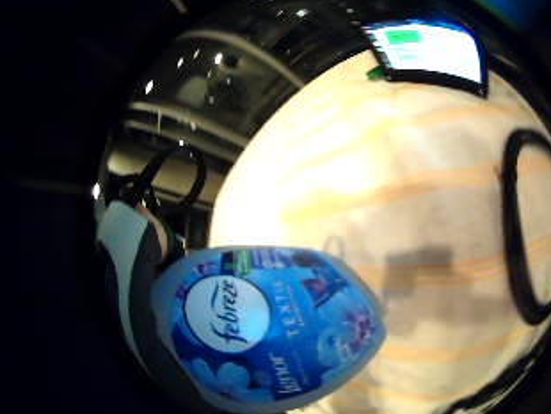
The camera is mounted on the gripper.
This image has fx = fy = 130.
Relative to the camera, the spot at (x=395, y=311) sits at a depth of 2 in.
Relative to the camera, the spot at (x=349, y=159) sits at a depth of 5 in.
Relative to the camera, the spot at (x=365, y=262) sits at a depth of 3 in.
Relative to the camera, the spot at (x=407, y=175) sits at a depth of 3 in.
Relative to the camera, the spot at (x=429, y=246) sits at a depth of 2 in.
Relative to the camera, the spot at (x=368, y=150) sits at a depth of 4 in.
